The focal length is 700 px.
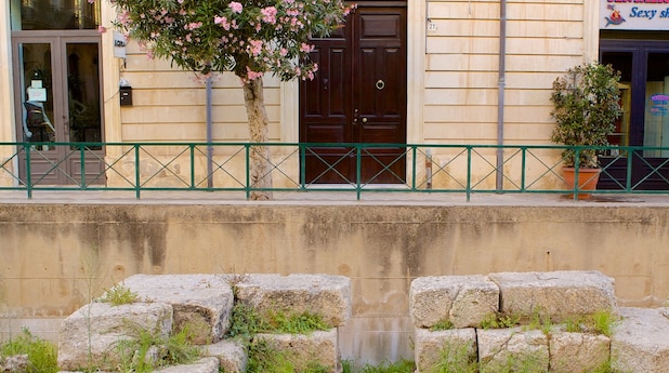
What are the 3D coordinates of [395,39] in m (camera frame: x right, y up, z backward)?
(0.95, 2.28, -10.85)

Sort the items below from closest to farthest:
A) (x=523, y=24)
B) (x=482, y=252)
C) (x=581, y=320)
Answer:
(x=581, y=320) < (x=482, y=252) < (x=523, y=24)

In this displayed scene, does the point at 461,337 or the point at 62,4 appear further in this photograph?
the point at 62,4

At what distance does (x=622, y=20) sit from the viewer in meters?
10.5

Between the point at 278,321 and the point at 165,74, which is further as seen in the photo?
the point at 165,74

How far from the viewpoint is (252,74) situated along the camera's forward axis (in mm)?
8151

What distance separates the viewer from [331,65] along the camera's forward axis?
35.8 feet

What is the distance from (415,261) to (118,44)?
5880mm

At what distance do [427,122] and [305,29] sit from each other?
312 centimetres

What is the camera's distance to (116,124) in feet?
35.5

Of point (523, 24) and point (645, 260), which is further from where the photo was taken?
point (523, 24)

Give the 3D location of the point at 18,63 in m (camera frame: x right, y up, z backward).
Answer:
(-4.86, 1.90, -11.14)

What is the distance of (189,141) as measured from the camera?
419 inches

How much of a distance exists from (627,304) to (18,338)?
6469mm

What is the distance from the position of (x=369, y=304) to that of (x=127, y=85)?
5441mm

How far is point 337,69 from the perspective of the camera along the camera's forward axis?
10.9 m

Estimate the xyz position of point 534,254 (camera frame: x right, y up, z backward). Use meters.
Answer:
(2.17, -0.74, -7.47)

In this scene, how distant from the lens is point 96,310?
470cm

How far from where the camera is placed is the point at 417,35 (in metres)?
10.5

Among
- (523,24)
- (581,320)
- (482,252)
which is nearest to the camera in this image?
(581,320)

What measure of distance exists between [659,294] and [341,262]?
3.54 m

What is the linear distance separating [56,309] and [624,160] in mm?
8670

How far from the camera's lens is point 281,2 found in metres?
7.70
